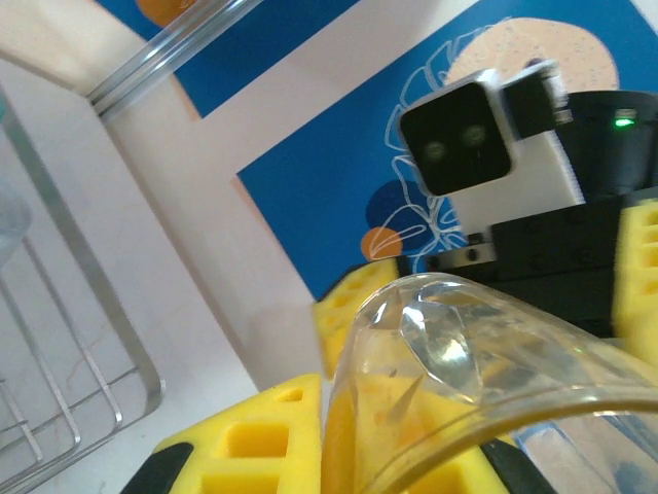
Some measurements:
- distance from camera to the surface at (315, 403): 7.7 cm
- which farther the surface at (100, 255) vs the surface at (591, 39): the surface at (591, 39)
- the surface at (293, 331) depth estimate: 63.6 cm
- lens-to-surface at (93, 117) distance: 61.9 cm
- range to the surface at (203, 290): 64.3 cm
- the surface at (253, 208) depth estimate: 64.8 cm
- 3D distance between the surface at (253, 208) and the surface at (203, 290): 15.3 cm
- the surface at (293, 331)–the surface at (315, 403) distance: 57.2 cm
